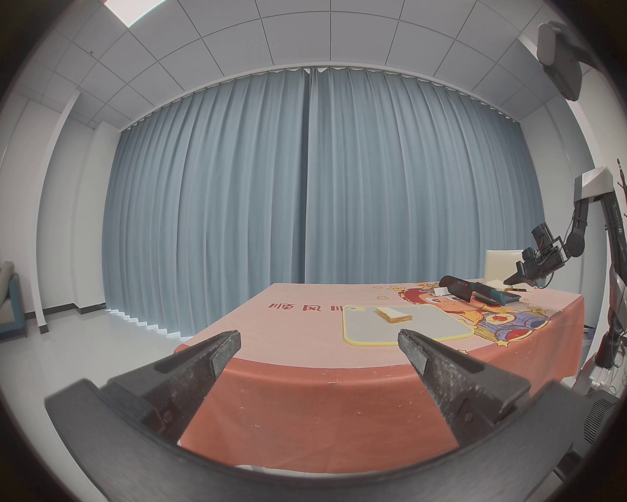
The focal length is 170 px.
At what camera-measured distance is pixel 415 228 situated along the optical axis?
1.221 m

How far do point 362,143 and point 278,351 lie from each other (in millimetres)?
1517

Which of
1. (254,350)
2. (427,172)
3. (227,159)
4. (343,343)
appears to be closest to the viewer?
(254,350)

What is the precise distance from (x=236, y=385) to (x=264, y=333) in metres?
0.120

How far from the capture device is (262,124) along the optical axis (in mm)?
1291

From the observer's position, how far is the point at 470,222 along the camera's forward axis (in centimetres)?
119.9

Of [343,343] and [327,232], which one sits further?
[327,232]

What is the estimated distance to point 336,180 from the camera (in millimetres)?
1244

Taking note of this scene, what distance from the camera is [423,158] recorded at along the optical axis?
3.983ft

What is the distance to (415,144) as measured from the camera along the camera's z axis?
4.021 ft

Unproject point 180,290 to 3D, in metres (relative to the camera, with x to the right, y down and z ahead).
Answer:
(-1.272, 0.377, 1.360)

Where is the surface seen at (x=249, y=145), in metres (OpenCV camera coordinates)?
(-0.565, -0.921, 1.289)

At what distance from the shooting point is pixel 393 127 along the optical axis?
4.070 ft

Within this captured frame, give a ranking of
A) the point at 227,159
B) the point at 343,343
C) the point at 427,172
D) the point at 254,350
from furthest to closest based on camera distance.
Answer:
1. the point at 227,159
2. the point at 427,172
3. the point at 343,343
4. the point at 254,350

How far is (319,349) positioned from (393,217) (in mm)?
1225

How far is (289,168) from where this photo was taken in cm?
126.0

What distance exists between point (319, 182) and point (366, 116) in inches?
31.44

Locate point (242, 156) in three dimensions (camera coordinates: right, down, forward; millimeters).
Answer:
(-620, -828, 1307)

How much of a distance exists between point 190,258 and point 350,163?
1.598 meters

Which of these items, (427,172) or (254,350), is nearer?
(254,350)

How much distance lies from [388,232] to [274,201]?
90.0 cm

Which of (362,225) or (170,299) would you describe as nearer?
(362,225)

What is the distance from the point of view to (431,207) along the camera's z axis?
1.205 metres
